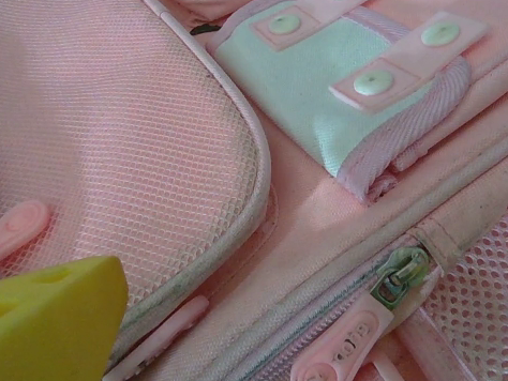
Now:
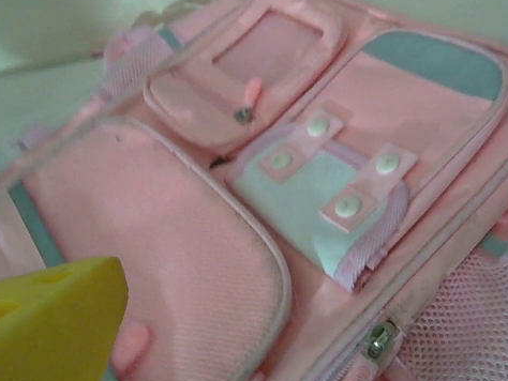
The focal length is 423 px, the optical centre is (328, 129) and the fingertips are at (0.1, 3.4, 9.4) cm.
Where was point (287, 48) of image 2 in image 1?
out of view
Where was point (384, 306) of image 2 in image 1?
[414, 224]
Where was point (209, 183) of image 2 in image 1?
[181, 37]
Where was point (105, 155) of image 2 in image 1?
out of view
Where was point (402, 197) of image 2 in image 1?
[459, 77]
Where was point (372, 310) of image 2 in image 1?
[393, 228]
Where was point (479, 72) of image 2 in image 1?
out of view
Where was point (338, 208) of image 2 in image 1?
[358, 84]
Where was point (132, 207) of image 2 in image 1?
[73, 58]
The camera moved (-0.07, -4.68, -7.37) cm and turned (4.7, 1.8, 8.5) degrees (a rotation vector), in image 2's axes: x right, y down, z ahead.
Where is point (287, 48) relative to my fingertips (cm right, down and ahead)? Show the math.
Match in image 1: out of view, so can't triangulate
Depth by eye: about 34.1 cm
Right of the camera = (x - centre x) * depth / focal length = (287 - 328) * 34.1 / 423 = -3.3 cm
Down from the camera = (y - centre y) * depth / focal length = (48 - 129) * 34.1 / 423 = -6.5 cm
Offset = (right, down, depth) - fingertips = (-3.3, -6.5, 34.1) - (0.1, 3.4, 9.4) = (-3.4, -9.9, 24.7) cm
Is that point where the fingertips would close? no
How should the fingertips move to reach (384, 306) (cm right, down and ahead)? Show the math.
Match in image 1: (414, 224)
Lens distortion: small
Corrected for the turn = (414, 224) rotated by (-4.7, -1.8, -8.5) degrees = (418, 247)
Disparity in y = 247 - 306 = -59 px
Pixels from centre = 247 - 129 = 118 px
Depth = (focal length * move down - pixels from centre * move ahead) / disparity = (423 * (-4.68) - 118 * (-7.37)) / (-59) = (-1979.64 - (-869.66)) / (-59) = -1109.98 / (-59) = 18.8 cm
Right of the camera = (x - centre x) * depth / focal length = (384 - 328) * 18.8 / 423 = 2.5 cm
Down from the camera = (y - centre y) * depth / focal length = (306 - 129) * 18.8 / 423 = 7.9 cm
Offset = (right, down, depth) - fingertips = (2.5, 7.9, 18.8) - (0.1, 3.4, 9.4) = (2.4, 4.5, 9.4) cm
Is that point where the fingertips would close? no
